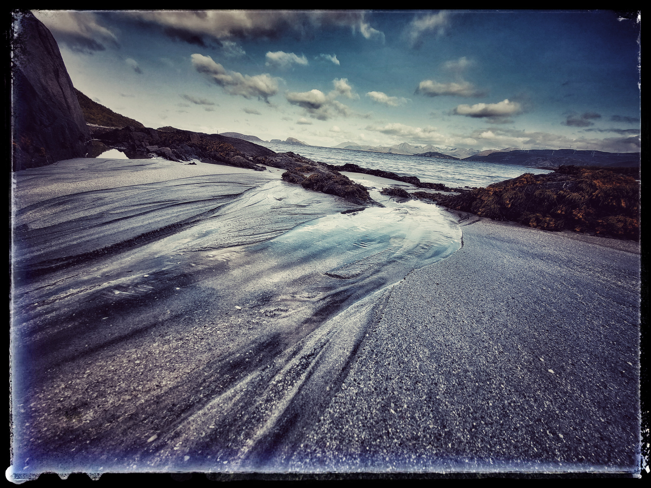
1. What distance is the seaweed-covered rock located at x=561, y=201 from the camera at?
a) 7.71 m b) 23.56 m c) 13.48 m d) 4.41 m
d
